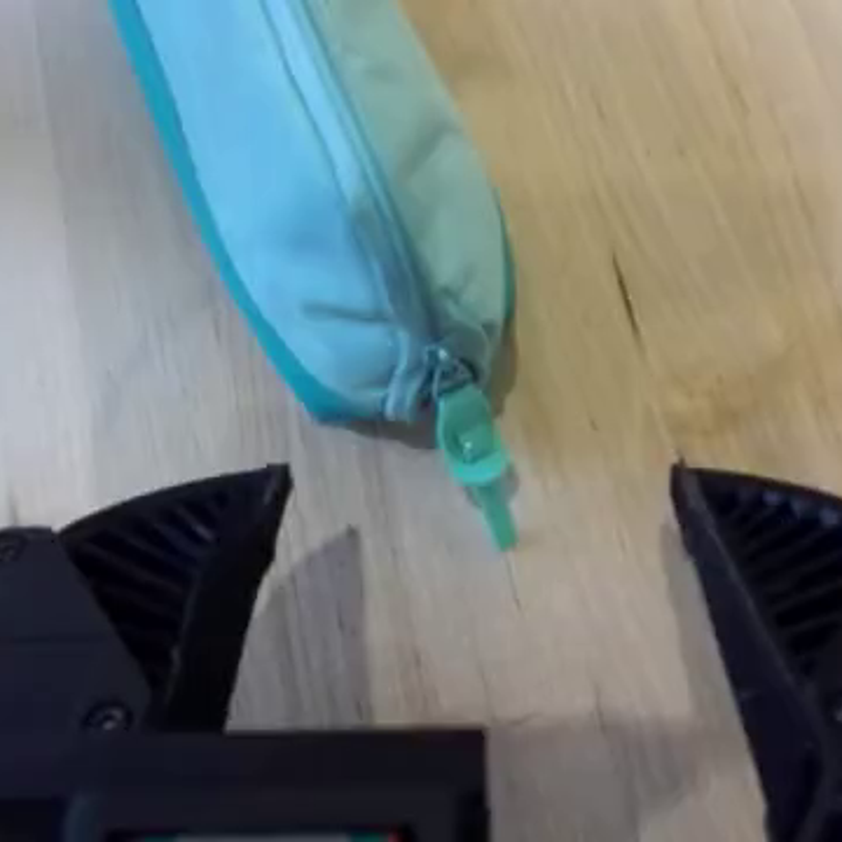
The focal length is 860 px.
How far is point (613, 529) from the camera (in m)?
0.267
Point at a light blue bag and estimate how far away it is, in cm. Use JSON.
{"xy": [319, 150], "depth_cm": 20.8}
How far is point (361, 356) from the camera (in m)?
0.236
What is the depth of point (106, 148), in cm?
30.9
